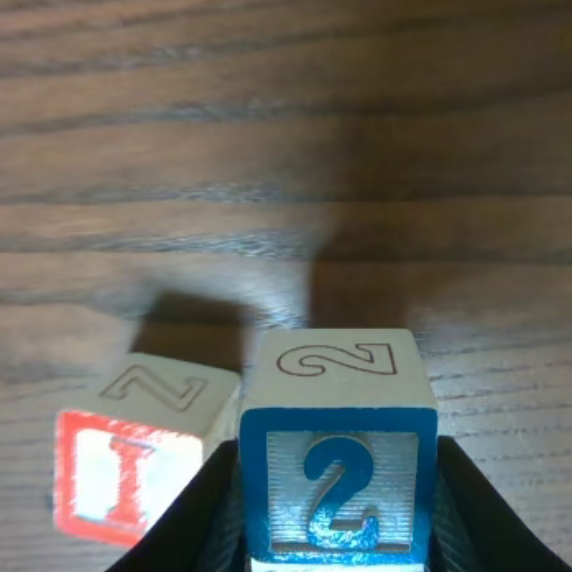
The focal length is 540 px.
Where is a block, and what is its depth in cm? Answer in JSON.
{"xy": [339, 403], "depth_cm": 7.8}
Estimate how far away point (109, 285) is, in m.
0.130
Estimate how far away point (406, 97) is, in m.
0.112
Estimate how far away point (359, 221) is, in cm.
11.9
